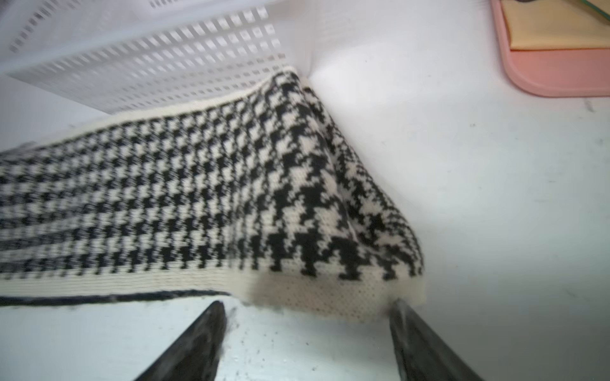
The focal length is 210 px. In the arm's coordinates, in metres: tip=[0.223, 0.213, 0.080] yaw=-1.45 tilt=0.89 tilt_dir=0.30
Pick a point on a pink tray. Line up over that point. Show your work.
Pink tray: pixel (549, 73)
Where the gripper would land: (326, 302)
Error right in the image ~ 0.200 m
Error up in the image ~ 0.170 m
Image right, in the arm's axes = (cos(yaw), sin(yaw)) = (cos(-1.45), sin(-1.45)) = (0.121, -0.993)
Image up, in the arm's axes = (-sin(yaw), cos(yaw)) = (0.993, 0.121)
Move = error right * image right + error up * image up = 0.200 * (0.121, -0.993) + 0.170 * (0.993, 0.121) = (0.193, -0.178) m
Goal = tip + move = (0.223, 0.213) + (0.193, -0.178) = (0.416, 0.035) m
Distance to move = sqrt(0.193**2 + (-0.178)**2) = 0.263 m
Lined up already (within 0.02 m)? 0.263 >= 0.02, so no
